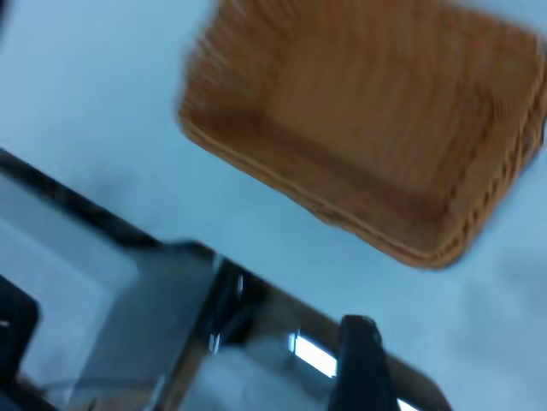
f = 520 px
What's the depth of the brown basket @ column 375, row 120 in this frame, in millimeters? 574 millimeters.
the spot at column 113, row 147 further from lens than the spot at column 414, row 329 Yes.
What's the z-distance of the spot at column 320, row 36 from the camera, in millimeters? 605 millimeters.
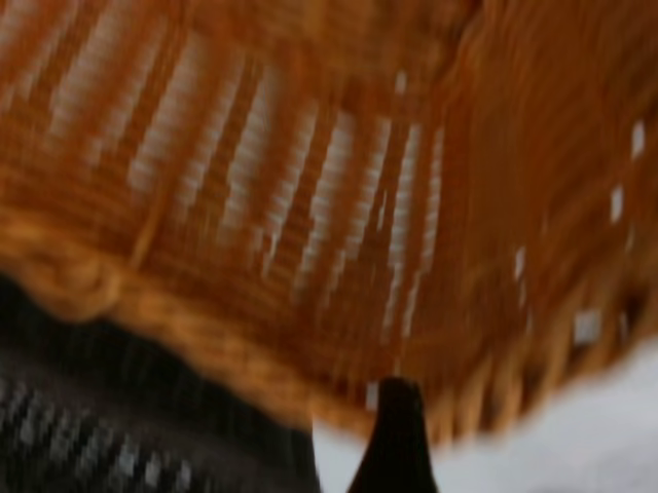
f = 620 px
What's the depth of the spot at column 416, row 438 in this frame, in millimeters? 100 millimeters.
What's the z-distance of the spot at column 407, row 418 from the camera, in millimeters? 106 millimeters.
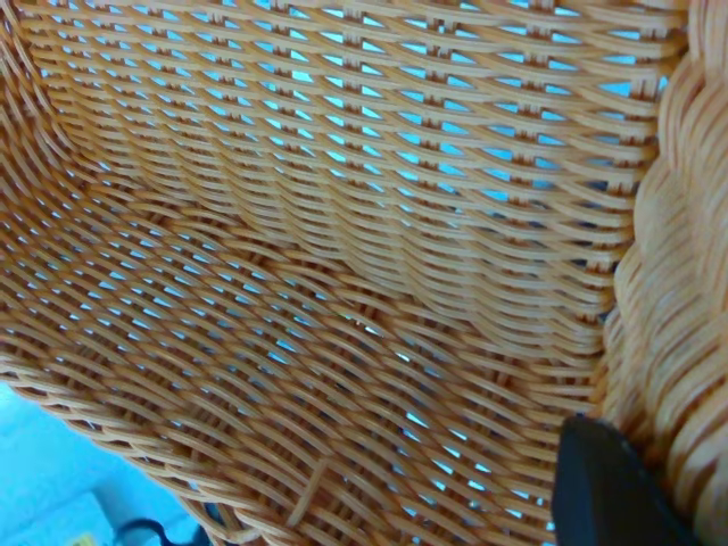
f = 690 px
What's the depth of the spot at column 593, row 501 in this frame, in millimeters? 96 millimeters.
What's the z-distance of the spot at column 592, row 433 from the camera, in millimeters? 114 millimeters.
